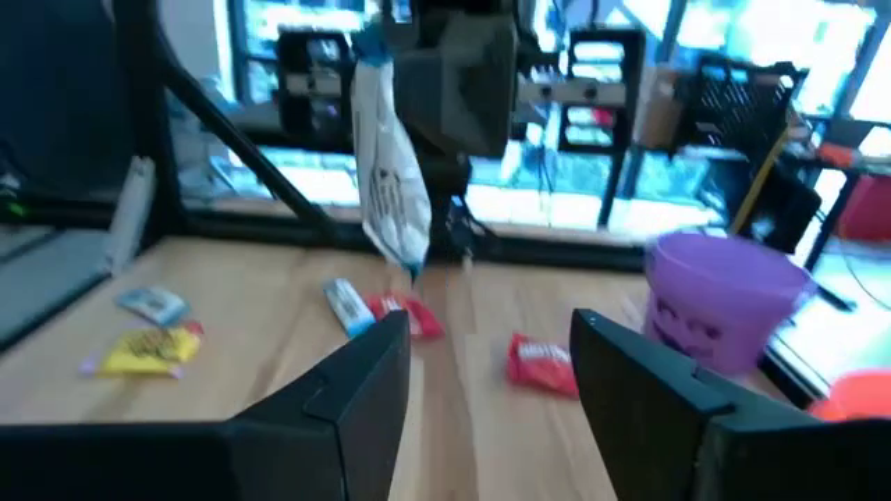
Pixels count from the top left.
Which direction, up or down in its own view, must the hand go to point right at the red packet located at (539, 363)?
down

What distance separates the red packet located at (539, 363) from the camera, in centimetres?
43.0 centimetres

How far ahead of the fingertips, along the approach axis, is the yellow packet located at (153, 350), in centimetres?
24.7 centimetres

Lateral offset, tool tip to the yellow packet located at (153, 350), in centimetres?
27.9 centimetres left

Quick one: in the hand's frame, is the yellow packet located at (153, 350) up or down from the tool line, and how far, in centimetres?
16.8 centimetres down

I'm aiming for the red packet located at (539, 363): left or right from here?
right

